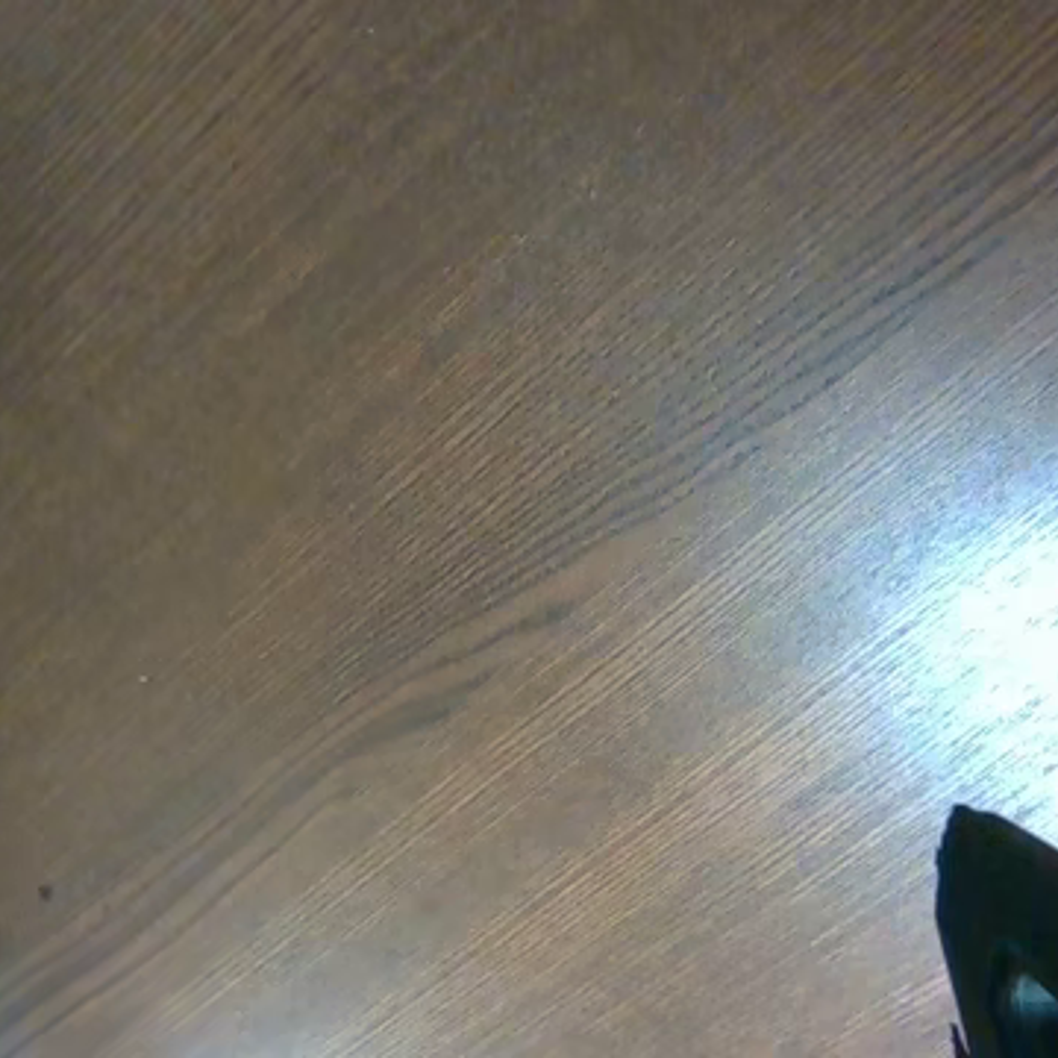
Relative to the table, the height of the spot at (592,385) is 0.000 m.
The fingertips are 0.216 m off the table.
